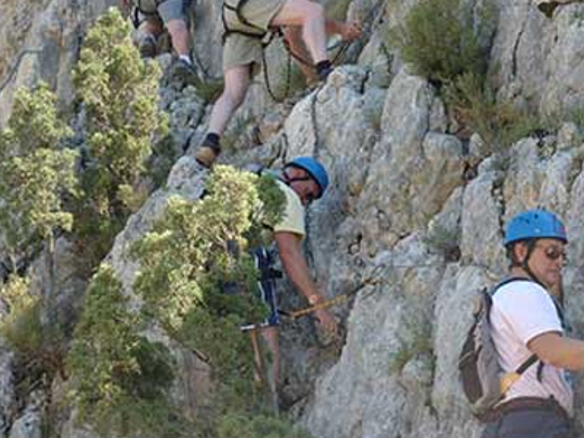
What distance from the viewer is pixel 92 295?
11797 millimetres

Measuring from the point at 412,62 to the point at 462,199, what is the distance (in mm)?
1632

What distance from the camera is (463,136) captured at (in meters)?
12.5

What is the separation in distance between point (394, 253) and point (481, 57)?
6.50 ft

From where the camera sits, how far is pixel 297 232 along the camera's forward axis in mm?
12195

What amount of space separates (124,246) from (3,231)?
162 cm

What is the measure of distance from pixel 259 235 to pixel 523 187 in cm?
215

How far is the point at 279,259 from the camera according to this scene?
12.4 meters

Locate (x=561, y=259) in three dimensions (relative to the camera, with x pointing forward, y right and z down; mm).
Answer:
(9203, 1586, 236)

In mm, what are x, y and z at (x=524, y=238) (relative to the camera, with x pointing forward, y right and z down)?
(9047, 1348, 114)

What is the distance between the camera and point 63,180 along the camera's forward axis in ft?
48.2

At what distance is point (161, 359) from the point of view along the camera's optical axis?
38.4 feet

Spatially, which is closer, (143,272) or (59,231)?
(143,272)

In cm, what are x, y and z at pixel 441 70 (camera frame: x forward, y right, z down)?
(1281, 123, -122)

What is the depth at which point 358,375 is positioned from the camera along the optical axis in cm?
1112

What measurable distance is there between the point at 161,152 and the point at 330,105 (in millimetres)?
2367

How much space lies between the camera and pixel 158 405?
37.9 feet

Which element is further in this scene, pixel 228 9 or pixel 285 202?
pixel 228 9

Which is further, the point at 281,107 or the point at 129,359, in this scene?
the point at 281,107

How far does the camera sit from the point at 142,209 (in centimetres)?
1428

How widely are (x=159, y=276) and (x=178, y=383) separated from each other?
1.34m
